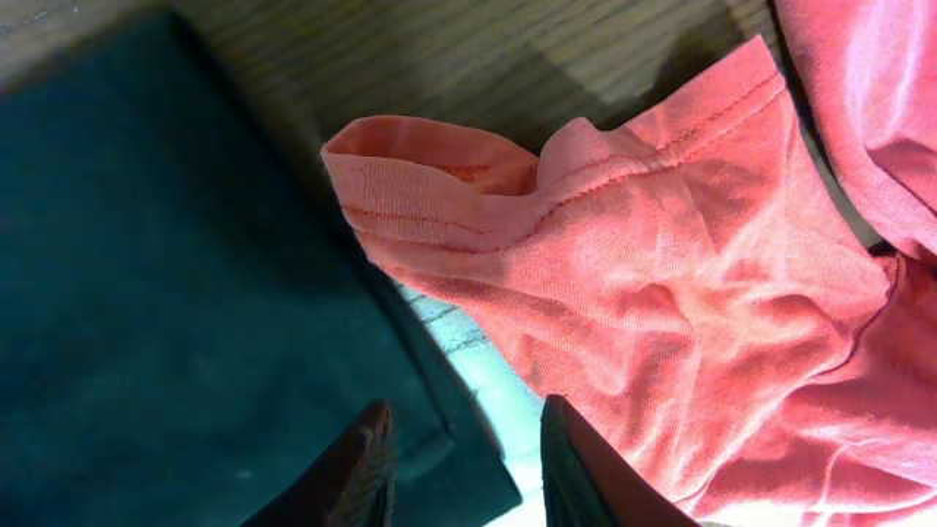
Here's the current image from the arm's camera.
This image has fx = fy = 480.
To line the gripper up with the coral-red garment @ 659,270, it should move five centimetres to the right and two centimetres up.
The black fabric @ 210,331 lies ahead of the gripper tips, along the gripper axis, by four centimetres.
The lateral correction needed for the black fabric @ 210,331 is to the left.
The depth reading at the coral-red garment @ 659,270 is thirteen centimetres.
